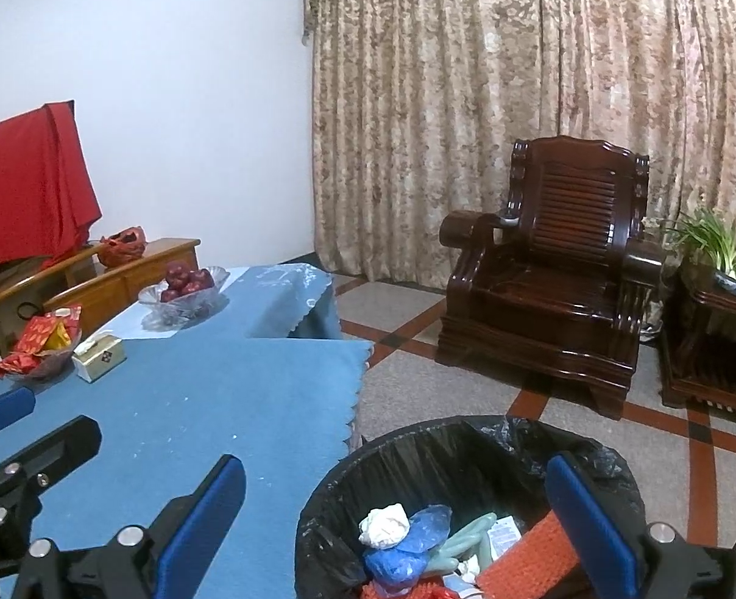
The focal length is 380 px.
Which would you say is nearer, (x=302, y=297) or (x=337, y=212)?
(x=302, y=297)

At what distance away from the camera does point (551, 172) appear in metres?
1.62

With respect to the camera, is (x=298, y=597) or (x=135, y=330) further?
(x=135, y=330)

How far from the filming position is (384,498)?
393 millimetres

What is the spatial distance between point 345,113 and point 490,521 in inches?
103.03

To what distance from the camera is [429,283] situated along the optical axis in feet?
8.08

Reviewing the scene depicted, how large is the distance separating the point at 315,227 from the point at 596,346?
2253mm

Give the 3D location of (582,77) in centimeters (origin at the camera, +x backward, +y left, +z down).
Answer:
(-142.8, -103.9, -117.4)

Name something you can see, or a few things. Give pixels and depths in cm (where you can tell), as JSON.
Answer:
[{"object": "blue cloth", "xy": [212, 421], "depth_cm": 51.2}, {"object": "orange foam net sleeve", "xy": [529, 574]}, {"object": "white crumpled wad", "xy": [386, 526], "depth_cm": 34.6}]

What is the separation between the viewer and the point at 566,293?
1.31 meters

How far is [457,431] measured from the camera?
431mm

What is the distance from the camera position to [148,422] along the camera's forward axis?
1.684ft

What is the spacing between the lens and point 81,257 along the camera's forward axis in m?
1.20

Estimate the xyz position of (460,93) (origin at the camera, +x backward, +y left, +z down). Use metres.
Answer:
(-1.941, -0.515, -1.244)

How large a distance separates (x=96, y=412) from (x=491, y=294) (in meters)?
1.26

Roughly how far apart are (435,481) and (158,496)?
35.6 cm

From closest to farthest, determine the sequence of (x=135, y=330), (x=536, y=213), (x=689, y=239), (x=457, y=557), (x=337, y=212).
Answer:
(x=457, y=557) → (x=135, y=330) → (x=689, y=239) → (x=536, y=213) → (x=337, y=212)

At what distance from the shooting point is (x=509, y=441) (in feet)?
1.33
